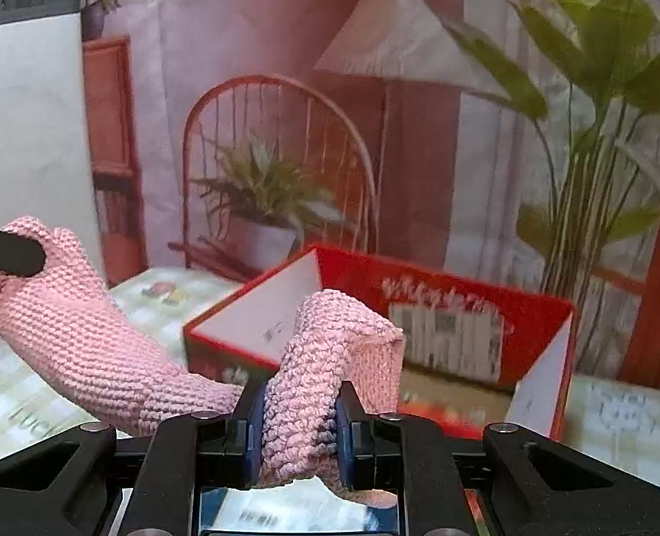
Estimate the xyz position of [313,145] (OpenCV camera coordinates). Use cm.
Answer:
(-2.6, -19.5, 78.9)

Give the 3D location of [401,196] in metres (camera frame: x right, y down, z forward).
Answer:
(0.105, -0.106, 0.738)

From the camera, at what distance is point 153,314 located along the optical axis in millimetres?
711

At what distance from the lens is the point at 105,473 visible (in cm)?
7.6

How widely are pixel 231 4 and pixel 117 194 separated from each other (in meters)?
0.556

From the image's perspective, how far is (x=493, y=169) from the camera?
0.648 m

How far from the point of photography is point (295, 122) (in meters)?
0.791

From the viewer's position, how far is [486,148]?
0.643m

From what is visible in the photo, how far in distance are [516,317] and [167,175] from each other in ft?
2.506

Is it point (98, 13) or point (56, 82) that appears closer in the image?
point (98, 13)

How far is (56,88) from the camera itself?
111.4 cm

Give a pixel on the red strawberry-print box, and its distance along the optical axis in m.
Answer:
(459,316), 0.546 m

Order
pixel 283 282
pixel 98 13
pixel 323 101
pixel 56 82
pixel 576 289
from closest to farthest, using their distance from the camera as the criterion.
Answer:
pixel 283 282 < pixel 576 289 < pixel 323 101 < pixel 98 13 < pixel 56 82

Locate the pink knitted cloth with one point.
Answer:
[100,343]

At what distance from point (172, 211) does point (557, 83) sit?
2.575 feet

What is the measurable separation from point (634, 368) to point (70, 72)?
1379 mm

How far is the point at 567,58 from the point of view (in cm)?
53.9

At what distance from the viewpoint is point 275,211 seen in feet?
2.879

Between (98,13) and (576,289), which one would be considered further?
(98,13)
